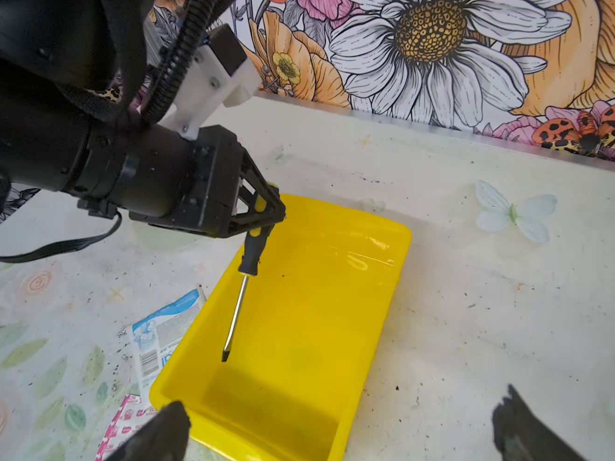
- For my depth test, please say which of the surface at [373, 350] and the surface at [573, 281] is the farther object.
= surface at [573, 281]
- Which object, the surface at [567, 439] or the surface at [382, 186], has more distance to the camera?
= surface at [382, 186]
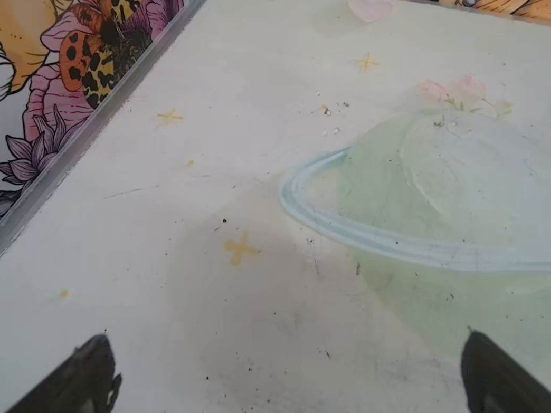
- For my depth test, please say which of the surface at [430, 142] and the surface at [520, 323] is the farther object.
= surface at [430, 142]
